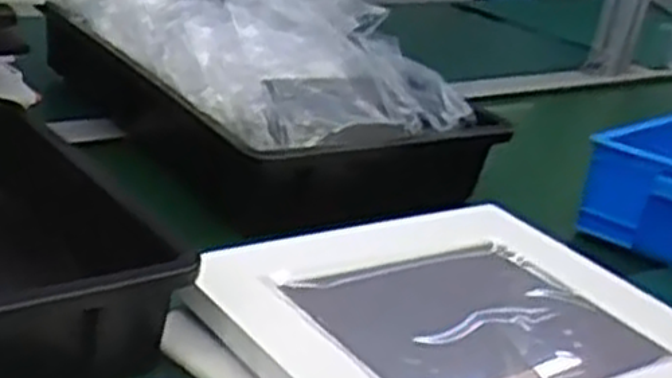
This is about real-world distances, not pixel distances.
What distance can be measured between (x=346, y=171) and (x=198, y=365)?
0.258 meters

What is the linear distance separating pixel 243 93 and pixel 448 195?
0.204m

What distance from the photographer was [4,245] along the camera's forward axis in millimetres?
680

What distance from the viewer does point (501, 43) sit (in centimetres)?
149.1

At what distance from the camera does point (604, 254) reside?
2.778 feet

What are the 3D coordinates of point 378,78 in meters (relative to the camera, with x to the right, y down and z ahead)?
(0.034, -0.092, 0.821)

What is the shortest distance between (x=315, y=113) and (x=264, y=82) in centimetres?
4.8

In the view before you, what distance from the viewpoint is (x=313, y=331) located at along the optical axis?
567 millimetres

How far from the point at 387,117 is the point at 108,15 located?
0.878 ft

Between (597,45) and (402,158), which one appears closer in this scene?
(402,158)

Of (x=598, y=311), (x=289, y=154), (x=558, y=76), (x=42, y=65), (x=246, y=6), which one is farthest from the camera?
(x=558, y=76)

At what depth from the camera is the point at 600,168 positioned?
0.826 meters

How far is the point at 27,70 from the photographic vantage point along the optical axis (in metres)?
0.980

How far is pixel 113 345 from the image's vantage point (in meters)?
0.573

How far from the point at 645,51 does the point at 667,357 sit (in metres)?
0.833

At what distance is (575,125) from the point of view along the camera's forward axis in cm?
131.2

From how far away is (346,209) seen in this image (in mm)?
786

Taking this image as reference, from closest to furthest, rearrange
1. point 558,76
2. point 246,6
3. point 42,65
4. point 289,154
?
1. point 289,154
2. point 246,6
3. point 42,65
4. point 558,76

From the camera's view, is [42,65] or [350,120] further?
[42,65]

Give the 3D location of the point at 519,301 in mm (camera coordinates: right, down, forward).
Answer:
(116, 73, 645)

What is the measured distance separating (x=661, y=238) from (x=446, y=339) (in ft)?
0.940

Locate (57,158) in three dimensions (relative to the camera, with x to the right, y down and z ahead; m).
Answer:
(-0.188, -0.021, 0.631)
